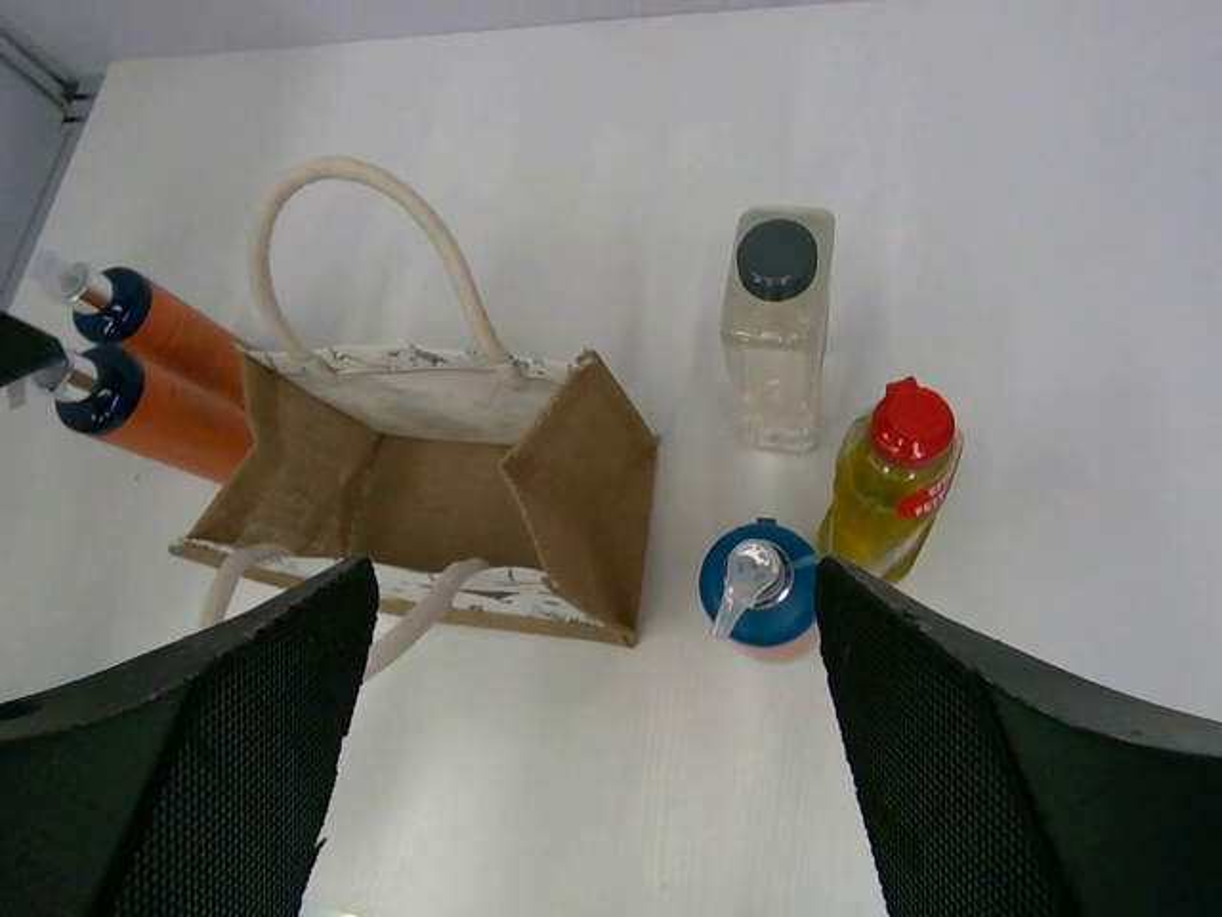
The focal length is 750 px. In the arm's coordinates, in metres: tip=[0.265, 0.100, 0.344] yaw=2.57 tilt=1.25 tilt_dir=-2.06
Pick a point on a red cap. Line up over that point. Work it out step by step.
Red cap: at (913, 419)
Where the gripper would land: (729, 689)
Gap right in the picture ≈ 0.088 m
Gap up in the picture ≈ 0.078 m
Picture right, in the arm's axes = (cos(yaw), sin(yaw)) = (cos(2.57), sin(2.57)) = (-0.841, 0.541)
Picture up, in the arm's axes = (-sin(yaw), cos(yaw)) = (-0.541, -0.841)
Move = gap right × picture right + gap up × picture up = 0.088 × (-0.841, 0.541) + 0.078 × (-0.541, -0.841) = (-0.116, -0.018) m
New position = tip + move = (0.265, 0.100) + (-0.116, -0.018) = (0.149, 0.082) m
Length of the move = √((-0.116)² + (-0.018)²) = 0.117 m
Lined up already (within 0.02 m)? 0.117 ≥ 0.02, so no
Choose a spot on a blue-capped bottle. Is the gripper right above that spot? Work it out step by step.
Blue-capped bottle: at (757, 574)
Where the gripper would land: (729, 689)
Gap right in the picture ≈ 0.027 m
Gap up in the picture ≈ 0.030 m
Picture right, in the arm's axes = (cos(yaw), sin(yaw)) = (cos(2.57), sin(2.57)) = (-0.841, 0.541)
Picture up, in the arm's axes = (-sin(yaw), cos(yaw)) = (-0.541, -0.841)
Move = gap right × picture right + gap up × picture up = 0.027 × (-0.841, 0.541) + 0.030 × (-0.541, -0.841) = (-0.039, -0.011) m
New position = tip + move = (0.265, 0.100) + (-0.039, -0.011) = (0.226, 0.089) m
Length of the move = √((-0.039)² + (-0.011)²) = 0.041 m
Lined up (within 0.02 m)? 0.041 ≥ 0.02, so no
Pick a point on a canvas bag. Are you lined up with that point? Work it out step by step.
Canvas bag: at (409, 457)
Where the gripper would land: (729, 689)
Gap right in the picture ≈ -0.223 m
Gap up in the picture ≈ 0.167 m
Picture right, in the arm's axes = (cos(yaw), sin(yaw)) = (cos(2.57), sin(2.57)) = (-0.841, 0.541)
Picture up, in the arm's axes = (-sin(yaw), cos(yaw)) = (-0.541, -0.841)
Move = gap right × picture right + gap up × picture up = -0.223 × (-0.841, 0.541) + 0.167 × (-0.541, -0.841) = (0.097, -0.261) m
New position = tip + move = (0.265, 0.100) + (0.097, -0.261) = (0.362, -0.161) m
Length of the move = √(0.097² + (-0.261)²) = 0.278 m
Lined up (within 0.02 m)? 0.278 ≥ 0.02, so no
